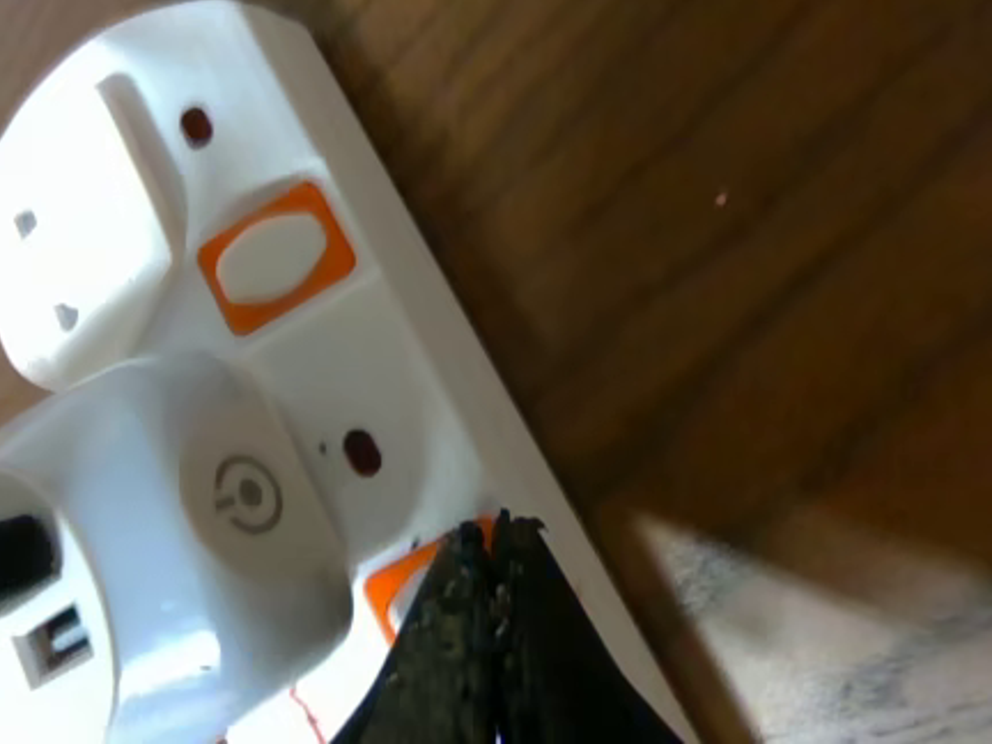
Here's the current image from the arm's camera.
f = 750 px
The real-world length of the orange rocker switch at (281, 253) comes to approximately 2.2 centimetres.
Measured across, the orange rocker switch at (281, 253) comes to 1.5 centimetres.
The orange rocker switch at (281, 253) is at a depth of 10.8 centimetres.
